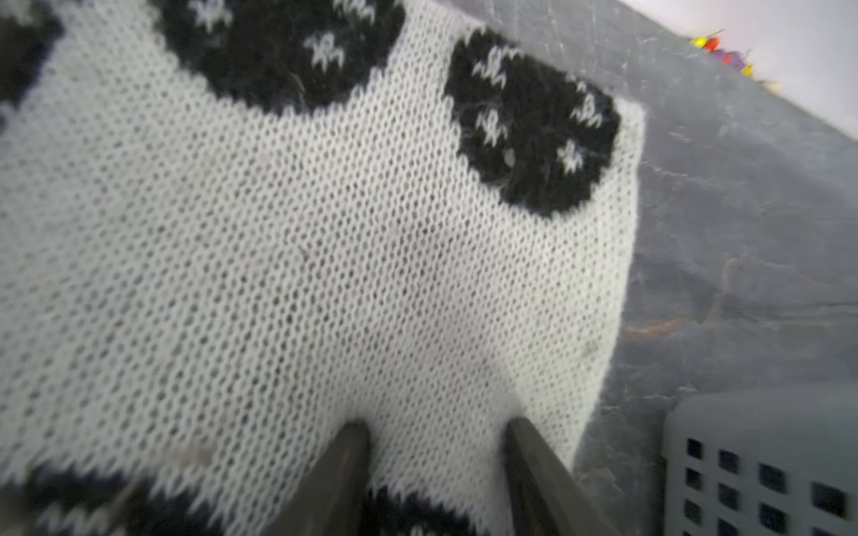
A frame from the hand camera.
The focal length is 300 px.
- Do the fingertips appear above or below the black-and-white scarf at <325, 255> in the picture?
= below
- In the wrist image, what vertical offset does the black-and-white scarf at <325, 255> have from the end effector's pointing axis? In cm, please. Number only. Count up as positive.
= 5.1
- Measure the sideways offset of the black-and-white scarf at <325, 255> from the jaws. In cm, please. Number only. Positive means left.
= 3.0
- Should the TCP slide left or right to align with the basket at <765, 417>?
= right
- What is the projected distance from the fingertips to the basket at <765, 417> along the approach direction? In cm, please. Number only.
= 0.7
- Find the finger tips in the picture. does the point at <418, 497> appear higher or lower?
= lower
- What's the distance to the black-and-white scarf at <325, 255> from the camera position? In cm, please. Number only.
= 8.5
